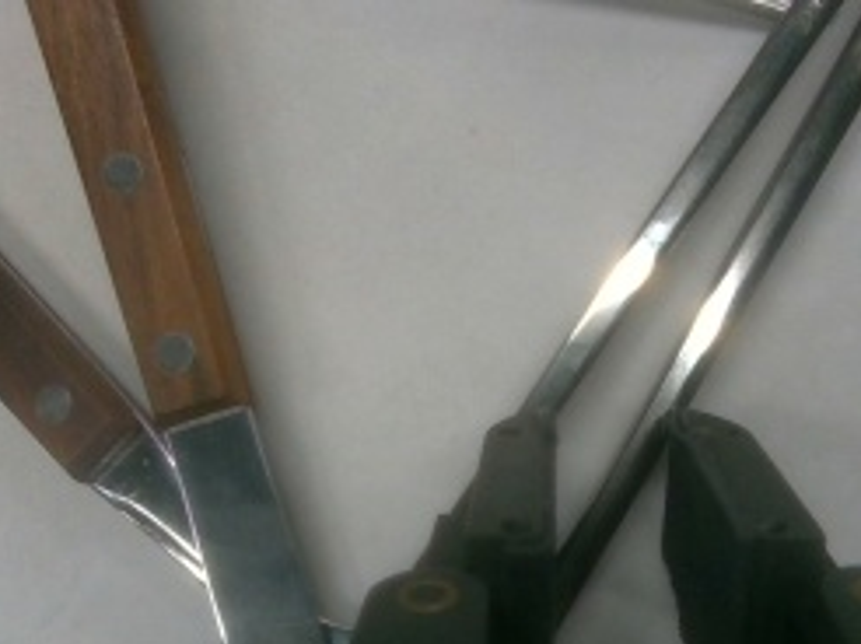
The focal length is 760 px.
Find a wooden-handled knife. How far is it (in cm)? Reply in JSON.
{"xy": [71, 36], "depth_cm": 12.0}
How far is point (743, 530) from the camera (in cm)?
7.0
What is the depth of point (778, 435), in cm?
11.2
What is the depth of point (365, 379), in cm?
12.0
